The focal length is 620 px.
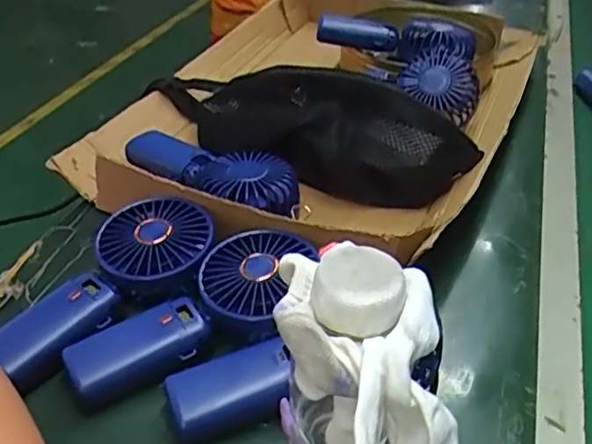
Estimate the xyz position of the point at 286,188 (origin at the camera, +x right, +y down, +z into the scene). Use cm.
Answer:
(-0.8, -2.8, 51.7)

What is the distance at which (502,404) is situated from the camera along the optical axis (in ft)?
1.335

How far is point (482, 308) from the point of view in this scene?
48.9cm

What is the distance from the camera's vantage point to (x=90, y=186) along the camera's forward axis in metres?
0.550

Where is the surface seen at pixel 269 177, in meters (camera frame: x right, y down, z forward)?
(-0.023, -0.037, 0.522)

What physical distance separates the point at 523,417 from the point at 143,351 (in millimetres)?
249

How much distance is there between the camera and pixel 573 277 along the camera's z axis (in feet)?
1.707

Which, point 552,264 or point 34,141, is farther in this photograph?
point 34,141

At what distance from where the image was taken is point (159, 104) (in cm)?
66.3

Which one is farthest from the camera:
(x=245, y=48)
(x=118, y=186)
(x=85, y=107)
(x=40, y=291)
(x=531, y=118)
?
(x=85, y=107)

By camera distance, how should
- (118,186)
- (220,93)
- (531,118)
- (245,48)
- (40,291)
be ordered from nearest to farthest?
(40,291) < (118,186) < (220,93) < (531,118) < (245,48)

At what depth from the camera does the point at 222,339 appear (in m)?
0.432

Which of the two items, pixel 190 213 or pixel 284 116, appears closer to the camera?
pixel 190 213

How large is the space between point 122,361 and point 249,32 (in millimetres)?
573

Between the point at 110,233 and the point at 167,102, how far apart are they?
23.3cm

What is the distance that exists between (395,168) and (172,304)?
240 mm

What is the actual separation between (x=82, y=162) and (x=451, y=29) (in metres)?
0.403

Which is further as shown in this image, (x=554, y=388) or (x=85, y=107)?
(x=85, y=107)

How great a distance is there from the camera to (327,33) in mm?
659

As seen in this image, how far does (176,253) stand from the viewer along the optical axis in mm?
453

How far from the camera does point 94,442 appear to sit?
15.04 inches

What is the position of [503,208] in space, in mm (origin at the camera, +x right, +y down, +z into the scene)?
(185, -12, 553)

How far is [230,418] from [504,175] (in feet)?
1.203
